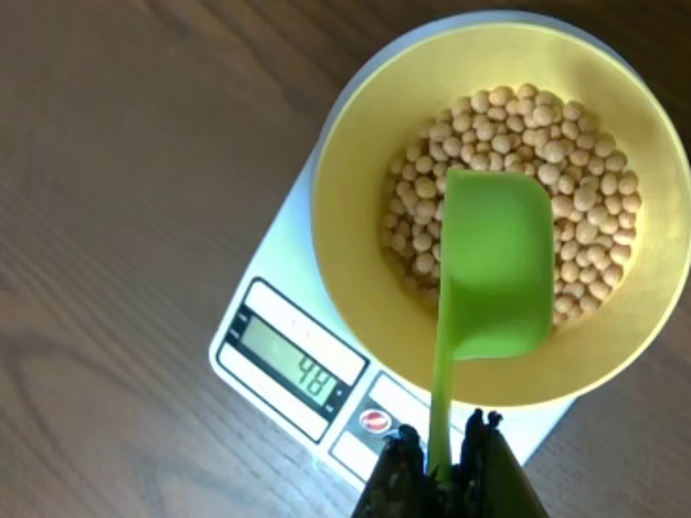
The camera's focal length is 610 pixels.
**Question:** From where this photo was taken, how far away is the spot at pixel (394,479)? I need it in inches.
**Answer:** 3.3

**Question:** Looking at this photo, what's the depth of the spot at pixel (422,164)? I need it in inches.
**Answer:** 8.7

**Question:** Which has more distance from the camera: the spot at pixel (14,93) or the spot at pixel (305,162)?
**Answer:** spot at pixel (14,93)

